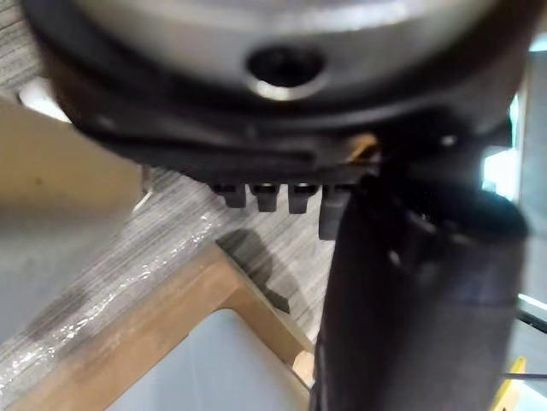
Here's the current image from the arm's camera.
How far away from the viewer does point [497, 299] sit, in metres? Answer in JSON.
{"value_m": 0.039}
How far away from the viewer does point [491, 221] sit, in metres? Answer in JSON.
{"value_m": 0.041}
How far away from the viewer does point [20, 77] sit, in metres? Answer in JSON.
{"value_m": 0.391}
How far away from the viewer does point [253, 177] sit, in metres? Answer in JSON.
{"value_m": 0.076}
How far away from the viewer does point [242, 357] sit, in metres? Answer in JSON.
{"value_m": 0.368}
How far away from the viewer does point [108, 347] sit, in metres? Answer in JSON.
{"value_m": 0.529}
